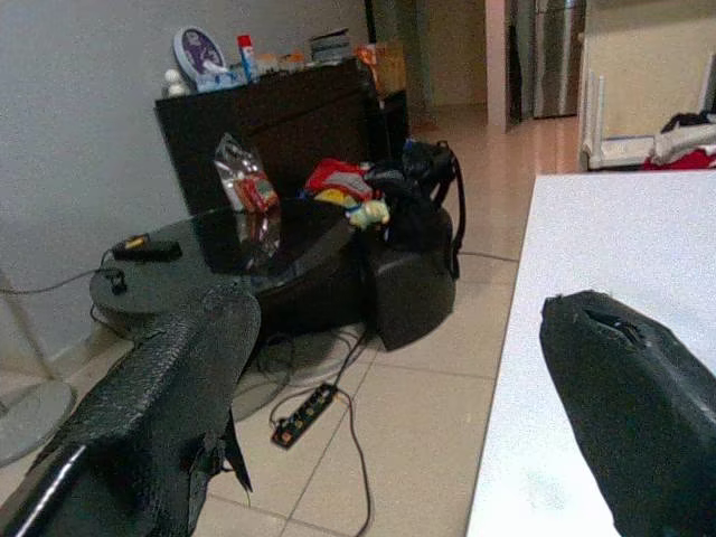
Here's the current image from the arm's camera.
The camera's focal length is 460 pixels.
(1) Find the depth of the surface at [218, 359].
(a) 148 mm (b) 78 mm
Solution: b
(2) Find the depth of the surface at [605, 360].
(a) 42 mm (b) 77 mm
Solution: b
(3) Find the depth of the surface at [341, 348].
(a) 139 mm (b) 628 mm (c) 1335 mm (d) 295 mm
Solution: c
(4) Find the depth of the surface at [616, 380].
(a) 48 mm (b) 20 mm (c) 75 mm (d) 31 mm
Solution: c
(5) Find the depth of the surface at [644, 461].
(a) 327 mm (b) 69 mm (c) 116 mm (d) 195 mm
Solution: b
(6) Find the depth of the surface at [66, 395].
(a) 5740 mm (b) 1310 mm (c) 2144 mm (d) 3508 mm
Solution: b
